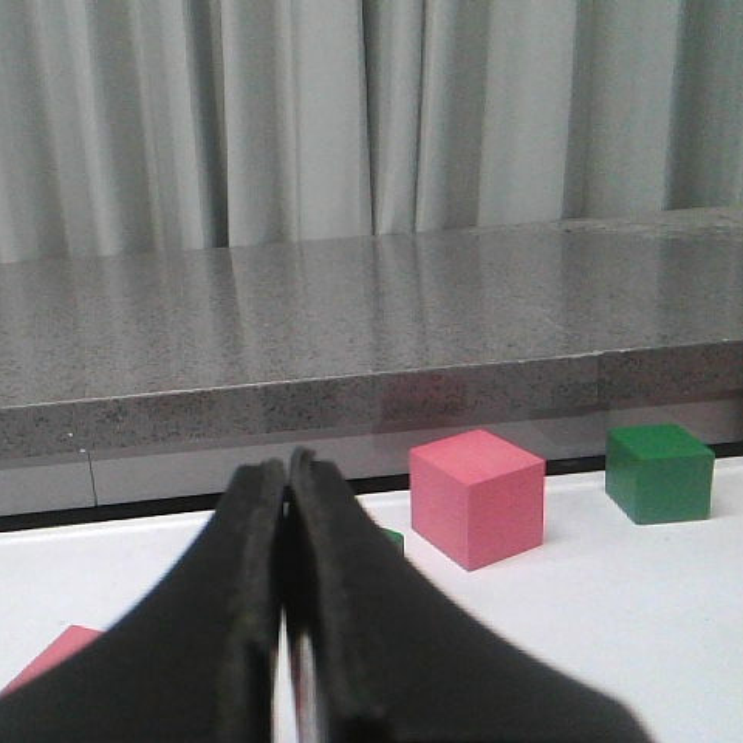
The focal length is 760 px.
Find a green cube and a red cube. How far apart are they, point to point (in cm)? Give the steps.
Green cube: pixel (660, 468), depth ≈ 49.1 cm
Red cube: pixel (477, 486), depth ≈ 45.3 cm
Gap in the image plane ≈ 12.6 cm
Depth gap = 49.1 - 45.3 = 3.8 cm
Distance = √(gap in the image plane² + depth gap²) = √(12.6² + 3.8²) = 13.2 cm
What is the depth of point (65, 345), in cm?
67.0
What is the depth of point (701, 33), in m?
1.145
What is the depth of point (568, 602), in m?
0.433
